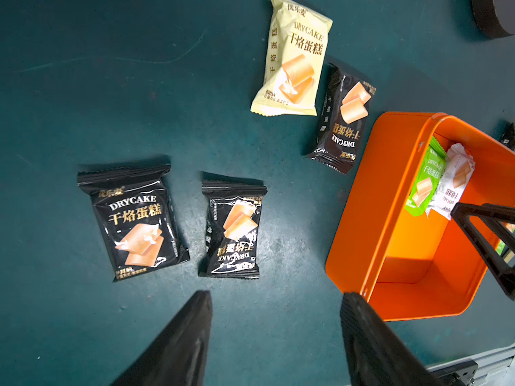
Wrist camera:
sideways move to the black cookie packet located at (349, 92) - 2.3 in right
the pale yellow packet located at (297, 40) lateral position vs fingertips - 0.5 in right
Wrist-cam up/down from the tool axis toward the pale yellow packet located at (297, 40) - up
L/R offset from the fingertips to the green packet located at (432, 166) - 6.7 in right
gripper advance to level with the pale yellow packet located at (297, 40) - 4.8 in
forward gap from the jaw tips along the approach axis to the green packet located at (432, 166) - 6.5 in
Vertical direction from the tool axis to the black cookie packet located at (349, 92) in wrist view - up
